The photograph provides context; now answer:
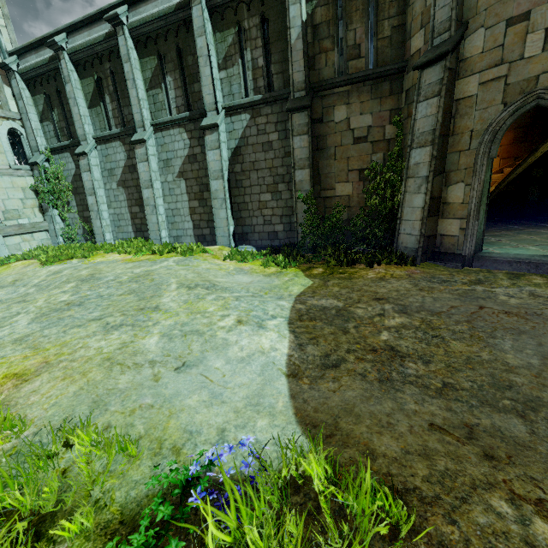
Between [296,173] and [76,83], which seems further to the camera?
[76,83]

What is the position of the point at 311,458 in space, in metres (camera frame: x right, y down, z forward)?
(0.27, 1.35, 2.00)

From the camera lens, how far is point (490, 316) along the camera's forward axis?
4.61 metres

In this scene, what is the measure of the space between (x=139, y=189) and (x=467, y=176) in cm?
1333

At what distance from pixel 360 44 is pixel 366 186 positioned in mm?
4476

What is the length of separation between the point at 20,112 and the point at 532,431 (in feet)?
73.1

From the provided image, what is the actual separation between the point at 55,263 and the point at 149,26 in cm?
1036

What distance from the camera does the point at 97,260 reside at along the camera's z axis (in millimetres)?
10789

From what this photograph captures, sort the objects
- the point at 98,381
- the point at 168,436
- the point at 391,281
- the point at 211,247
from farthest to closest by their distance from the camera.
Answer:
the point at 211,247 > the point at 391,281 > the point at 98,381 > the point at 168,436

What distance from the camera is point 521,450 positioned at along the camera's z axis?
231 centimetres

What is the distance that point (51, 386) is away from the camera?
3191 millimetres

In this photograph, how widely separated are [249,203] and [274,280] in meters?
5.13

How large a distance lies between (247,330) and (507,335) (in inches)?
152

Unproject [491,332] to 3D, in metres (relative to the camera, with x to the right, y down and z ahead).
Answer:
(3.30, 0.89, 4.14)

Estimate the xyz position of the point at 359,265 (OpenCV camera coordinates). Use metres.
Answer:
(2.54, -0.24, 8.18)

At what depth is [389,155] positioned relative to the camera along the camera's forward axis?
9328mm

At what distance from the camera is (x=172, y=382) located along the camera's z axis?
333 cm

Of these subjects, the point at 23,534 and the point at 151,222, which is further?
the point at 151,222

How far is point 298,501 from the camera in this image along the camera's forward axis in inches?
77.6

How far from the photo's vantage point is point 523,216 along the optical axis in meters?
13.5

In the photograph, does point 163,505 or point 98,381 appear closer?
point 163,505

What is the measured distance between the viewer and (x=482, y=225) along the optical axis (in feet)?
24.8

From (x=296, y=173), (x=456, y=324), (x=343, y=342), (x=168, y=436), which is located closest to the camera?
(x=168, y=436)
